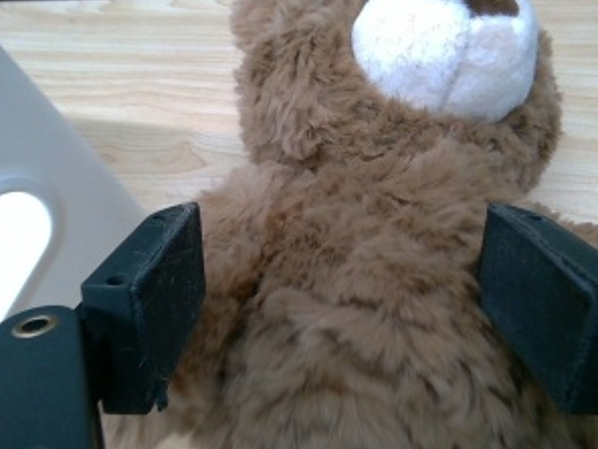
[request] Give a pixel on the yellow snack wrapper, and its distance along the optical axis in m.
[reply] I'd need a view that shows the yellow snack wrapper, and this one doesn't.
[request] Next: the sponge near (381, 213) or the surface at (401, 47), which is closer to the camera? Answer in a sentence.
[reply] I don't see a sponge.
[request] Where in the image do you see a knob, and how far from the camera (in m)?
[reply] I don't see the knob anywhere in the frame.
